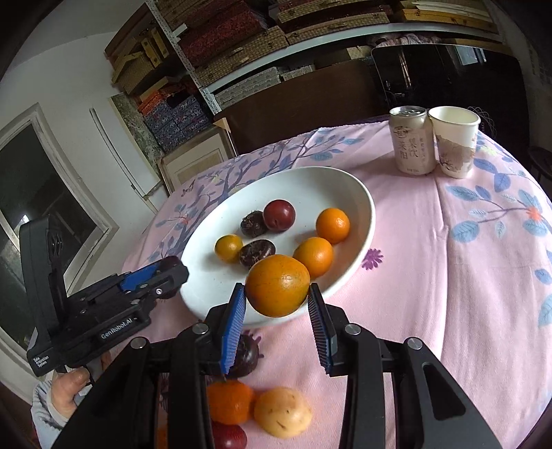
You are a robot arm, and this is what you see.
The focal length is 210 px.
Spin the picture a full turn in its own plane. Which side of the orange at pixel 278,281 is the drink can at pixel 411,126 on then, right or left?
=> right
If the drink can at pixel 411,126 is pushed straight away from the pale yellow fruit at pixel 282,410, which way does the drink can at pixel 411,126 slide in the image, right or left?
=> right
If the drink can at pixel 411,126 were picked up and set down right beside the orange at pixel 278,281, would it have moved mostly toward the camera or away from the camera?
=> toward the camera
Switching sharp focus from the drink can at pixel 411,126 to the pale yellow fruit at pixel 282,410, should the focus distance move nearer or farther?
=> nearer
